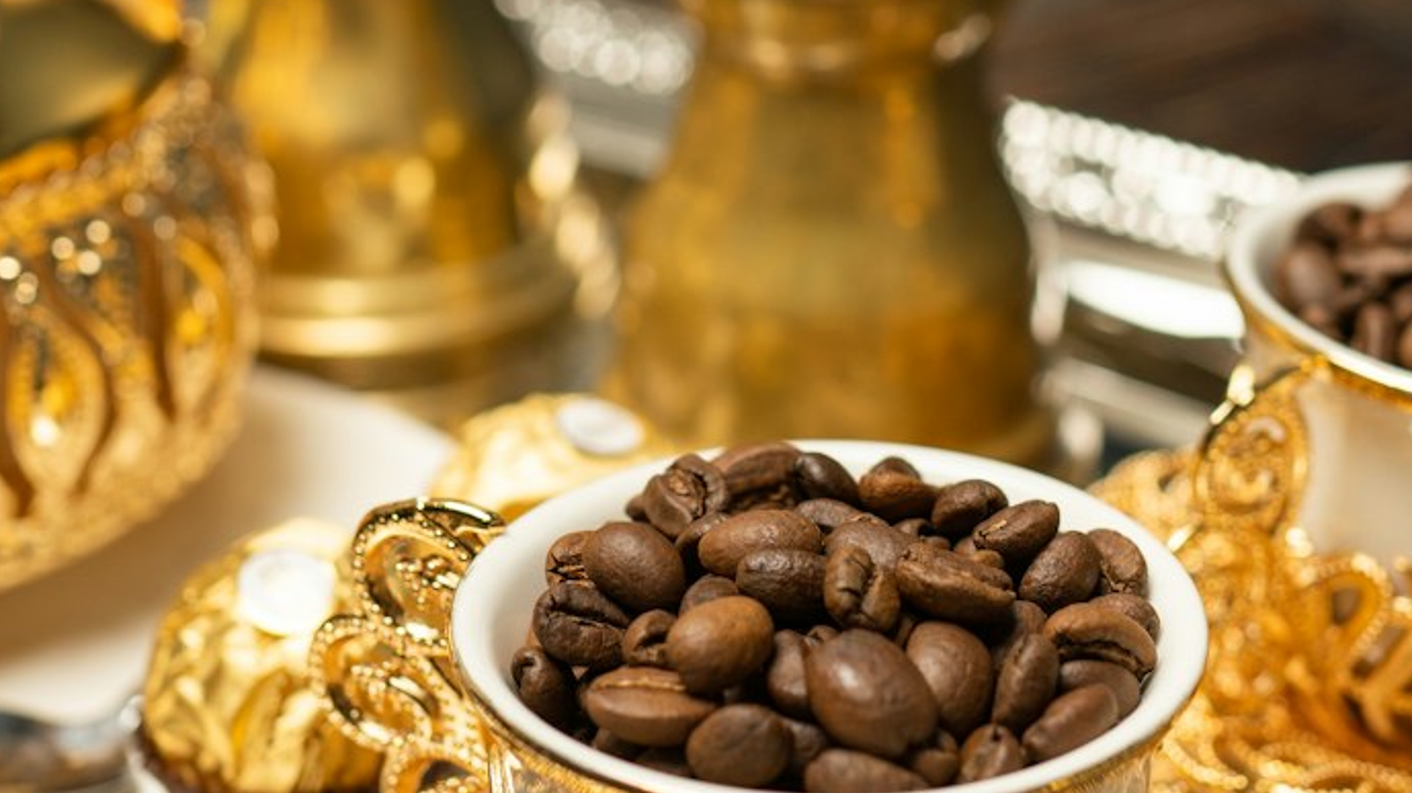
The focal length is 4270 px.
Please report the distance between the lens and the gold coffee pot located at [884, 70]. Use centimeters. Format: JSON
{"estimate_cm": 51.5}
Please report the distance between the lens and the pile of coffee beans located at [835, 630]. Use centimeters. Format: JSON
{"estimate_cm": 40.0}
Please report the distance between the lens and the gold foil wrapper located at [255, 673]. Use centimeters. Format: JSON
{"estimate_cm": 45.9}
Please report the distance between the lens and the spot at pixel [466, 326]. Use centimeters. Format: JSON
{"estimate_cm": 59.3}
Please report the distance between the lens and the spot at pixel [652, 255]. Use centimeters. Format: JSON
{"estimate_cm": 53.2}
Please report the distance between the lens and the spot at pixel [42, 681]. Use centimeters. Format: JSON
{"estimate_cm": 51.4}
